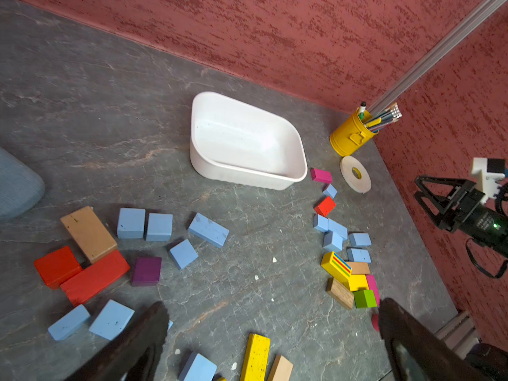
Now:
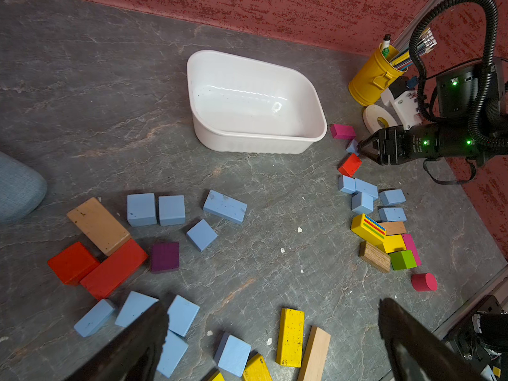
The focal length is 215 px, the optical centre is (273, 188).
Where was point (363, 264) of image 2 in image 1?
[329, 299]
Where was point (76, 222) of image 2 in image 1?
[68, 227]
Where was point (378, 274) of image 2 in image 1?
[342, 311]
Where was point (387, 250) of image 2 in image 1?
[351, 288]
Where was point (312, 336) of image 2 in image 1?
[275, 364]
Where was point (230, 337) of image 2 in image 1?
[198, 356]
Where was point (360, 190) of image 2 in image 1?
[332, 229]
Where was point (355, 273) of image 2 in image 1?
[321, 307]
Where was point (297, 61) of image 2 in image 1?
[288, 109]
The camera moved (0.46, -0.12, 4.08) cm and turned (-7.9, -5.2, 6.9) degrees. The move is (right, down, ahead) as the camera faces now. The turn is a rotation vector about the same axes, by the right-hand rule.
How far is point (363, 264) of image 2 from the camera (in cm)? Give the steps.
Same point in image 1: (329, 299)
Lens distortion: small, but non-square pixels can throw off triangulation
Depth ≈ 39.5 cm
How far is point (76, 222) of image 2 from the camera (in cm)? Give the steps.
Same point in image 1: (68, 227)
Lens distortion: small
Corrected for the turn = (68, 227) rotated by (7.9, 5.2, -6.9) degrees = (110, 216)
Parallax in x = 110 - 76 = 34 px
Pixels from centre = 110 - 273 = -163 px
Depth = (focal length · move right - pixels from centre · move ahead) / parallax = (215 · 0.46 - (-163) · 4.08) / 34 = (98.9 - (-665.04)) / 34 = 763.94 / 34 = 22.5 cm
